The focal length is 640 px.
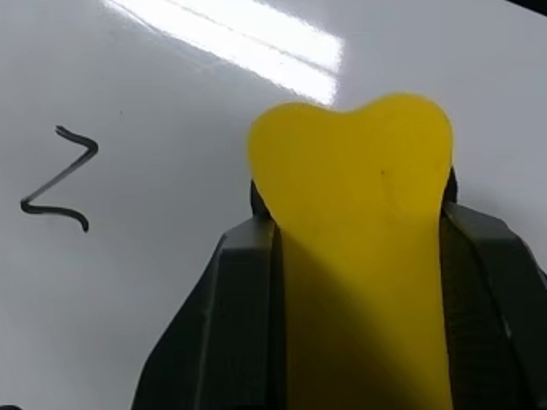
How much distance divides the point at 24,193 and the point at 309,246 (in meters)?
0.095

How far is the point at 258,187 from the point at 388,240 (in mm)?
21

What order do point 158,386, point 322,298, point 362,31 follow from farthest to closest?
point 362,31
point 322,298
point 158,386

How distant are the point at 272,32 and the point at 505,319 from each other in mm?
91

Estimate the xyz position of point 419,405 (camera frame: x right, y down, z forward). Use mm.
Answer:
(20, 28, 88)

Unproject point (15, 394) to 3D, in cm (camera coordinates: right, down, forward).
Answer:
(-6.4, 4.7, 16.2)

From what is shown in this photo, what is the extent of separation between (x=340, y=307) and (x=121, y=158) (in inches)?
3.17

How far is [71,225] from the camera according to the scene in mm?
157

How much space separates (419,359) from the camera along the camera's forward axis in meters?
0.089

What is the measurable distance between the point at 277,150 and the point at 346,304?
26 millimetres

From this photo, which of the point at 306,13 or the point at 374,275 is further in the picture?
the point at 306,13

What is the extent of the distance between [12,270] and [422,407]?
4.49 inches

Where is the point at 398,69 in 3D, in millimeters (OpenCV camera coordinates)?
(26, -28, 131)

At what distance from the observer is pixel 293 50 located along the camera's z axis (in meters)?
0.138

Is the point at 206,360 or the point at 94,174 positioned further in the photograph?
the point at 94,174

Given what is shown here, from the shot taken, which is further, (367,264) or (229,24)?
(229,24)

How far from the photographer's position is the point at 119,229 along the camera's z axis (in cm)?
15.3

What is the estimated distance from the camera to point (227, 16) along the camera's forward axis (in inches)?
5.61

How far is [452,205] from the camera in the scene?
96mm

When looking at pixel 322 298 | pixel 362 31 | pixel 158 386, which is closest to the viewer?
pixel 158 386

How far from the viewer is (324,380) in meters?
0.090

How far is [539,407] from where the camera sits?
6.2 centimetres

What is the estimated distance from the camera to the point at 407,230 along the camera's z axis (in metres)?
0.093
